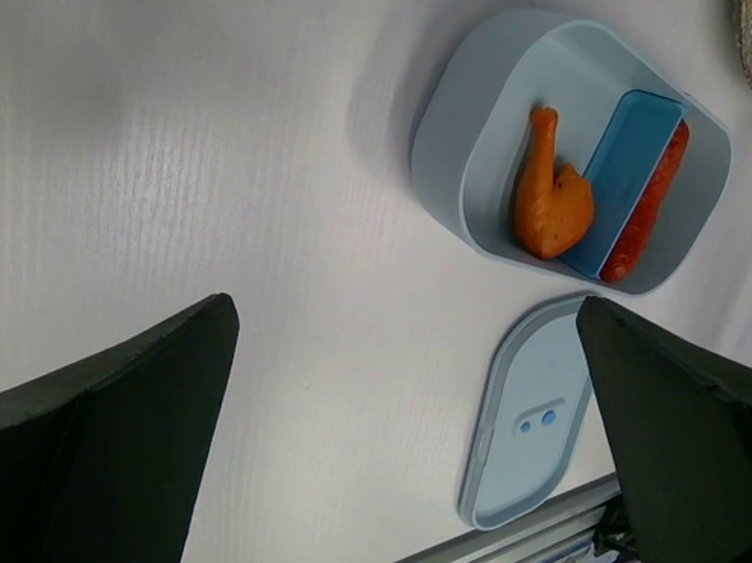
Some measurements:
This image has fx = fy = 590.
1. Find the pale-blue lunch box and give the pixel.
(453, 135)
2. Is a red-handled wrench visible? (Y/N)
N.
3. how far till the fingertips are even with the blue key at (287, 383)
Not in frame.
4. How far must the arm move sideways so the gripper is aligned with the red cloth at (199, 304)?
Not found.
